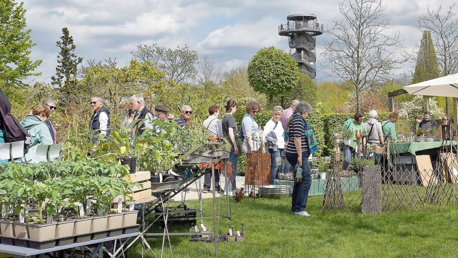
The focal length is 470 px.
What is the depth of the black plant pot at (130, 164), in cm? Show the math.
Edge pixels: (130, 157), (130, 173)
True size ≈ 13.3 cm
Size in pixels = 173 - 157 = 16 px
Distance = focal length * true size / size in pixels = 470 * 13.3 / 16 = 390.7 cm
